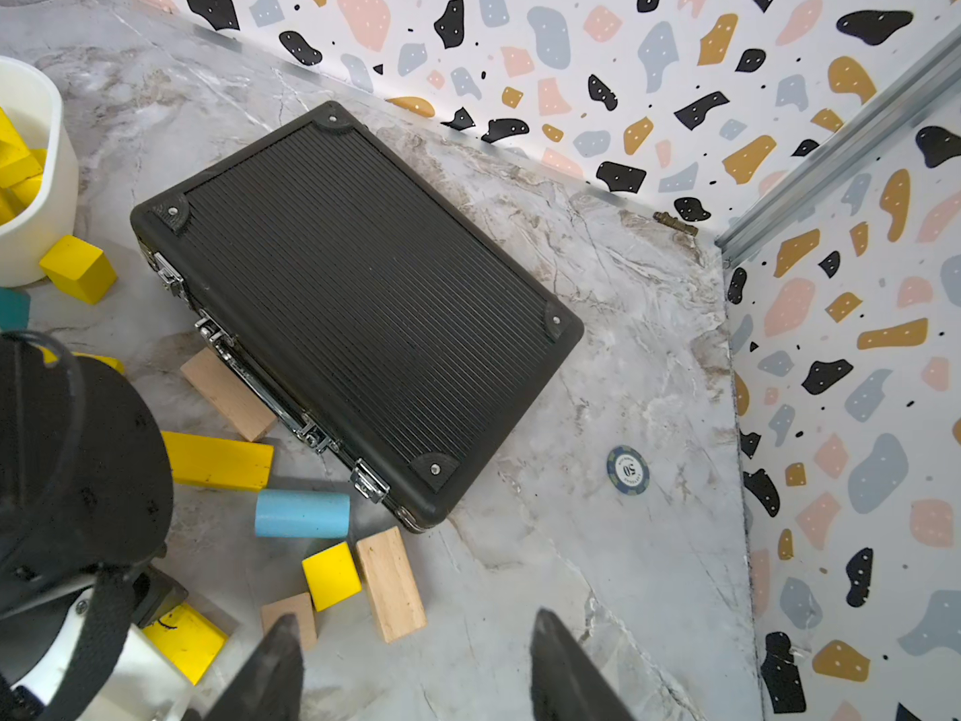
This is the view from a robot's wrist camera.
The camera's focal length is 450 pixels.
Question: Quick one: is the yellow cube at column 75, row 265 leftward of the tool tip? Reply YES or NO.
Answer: YES

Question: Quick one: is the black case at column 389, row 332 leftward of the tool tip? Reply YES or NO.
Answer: YES

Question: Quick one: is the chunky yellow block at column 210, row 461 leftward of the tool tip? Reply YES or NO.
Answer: YES

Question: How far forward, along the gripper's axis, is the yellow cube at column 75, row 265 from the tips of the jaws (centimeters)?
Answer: 26.0 cm forward.

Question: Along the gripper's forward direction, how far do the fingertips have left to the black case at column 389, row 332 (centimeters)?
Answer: 24.2 cm more.

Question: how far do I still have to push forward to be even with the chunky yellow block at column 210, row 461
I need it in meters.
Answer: Approximately 0.190 m.

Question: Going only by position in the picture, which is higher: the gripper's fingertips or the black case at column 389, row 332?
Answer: In the picture, the black case at column 389, row 332 appears higher than the gripper's fingertips.

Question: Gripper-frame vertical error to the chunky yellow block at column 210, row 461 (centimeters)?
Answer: It's 9.7 cm down in the gripper's frame.

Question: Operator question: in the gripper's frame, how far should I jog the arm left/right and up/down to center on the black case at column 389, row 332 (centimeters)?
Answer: Shift 2.3 cm left and 2.9 cm down.

